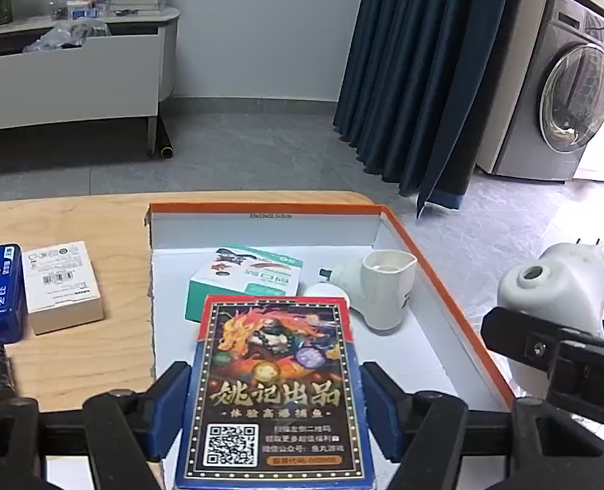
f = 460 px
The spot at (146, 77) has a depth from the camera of 1.11 meters.
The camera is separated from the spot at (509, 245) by 1.34 meters.
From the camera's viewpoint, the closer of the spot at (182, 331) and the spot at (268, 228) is the spot at (182, 331).
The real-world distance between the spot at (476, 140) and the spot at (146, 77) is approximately 0.93 meters.
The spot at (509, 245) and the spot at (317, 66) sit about 1.03 meters from each other.
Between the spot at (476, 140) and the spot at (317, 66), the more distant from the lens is the spot at (317, 66).
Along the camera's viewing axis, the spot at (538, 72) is 1.49 meters out.
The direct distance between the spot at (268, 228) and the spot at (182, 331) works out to 0.14 meters.
